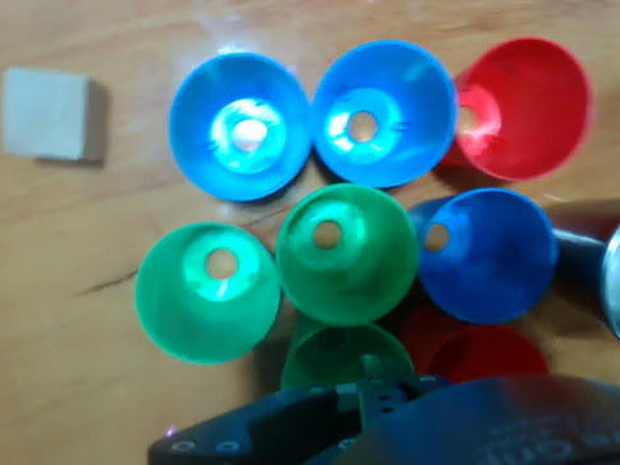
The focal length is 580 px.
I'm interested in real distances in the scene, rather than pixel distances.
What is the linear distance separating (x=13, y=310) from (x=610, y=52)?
1.473 feet

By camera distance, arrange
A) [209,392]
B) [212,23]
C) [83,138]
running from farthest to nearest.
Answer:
[209,392], [212,23], [83,138]

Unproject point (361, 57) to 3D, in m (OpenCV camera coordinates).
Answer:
(0.028, -0.097, 0.325)

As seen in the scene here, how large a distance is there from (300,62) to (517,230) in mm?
178

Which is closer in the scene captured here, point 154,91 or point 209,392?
point 154,91

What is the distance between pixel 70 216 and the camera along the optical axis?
0.395 meters

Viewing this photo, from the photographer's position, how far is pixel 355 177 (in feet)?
1.184

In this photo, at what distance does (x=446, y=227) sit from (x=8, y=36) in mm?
324

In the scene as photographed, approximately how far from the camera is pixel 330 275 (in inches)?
15.94

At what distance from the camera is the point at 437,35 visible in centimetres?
40.3

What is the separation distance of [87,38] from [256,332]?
8.96 inches

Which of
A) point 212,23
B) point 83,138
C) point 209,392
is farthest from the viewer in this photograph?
point 209,392

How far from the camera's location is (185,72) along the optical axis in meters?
0.392

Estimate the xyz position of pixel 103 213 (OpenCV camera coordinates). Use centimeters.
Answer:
(-14.2, -1.3, 39.7)

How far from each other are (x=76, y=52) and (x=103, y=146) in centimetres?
6.5

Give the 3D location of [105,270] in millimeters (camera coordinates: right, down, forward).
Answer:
(-143, 27, 401)

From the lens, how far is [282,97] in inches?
14.31

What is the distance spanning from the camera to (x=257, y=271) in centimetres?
40.1

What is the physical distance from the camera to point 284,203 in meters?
0.407

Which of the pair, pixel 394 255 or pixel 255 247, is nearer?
pixel 394 255

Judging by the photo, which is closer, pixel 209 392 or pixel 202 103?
pixel 202 103

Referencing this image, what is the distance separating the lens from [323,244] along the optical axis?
1.346ft

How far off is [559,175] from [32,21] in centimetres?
37.4
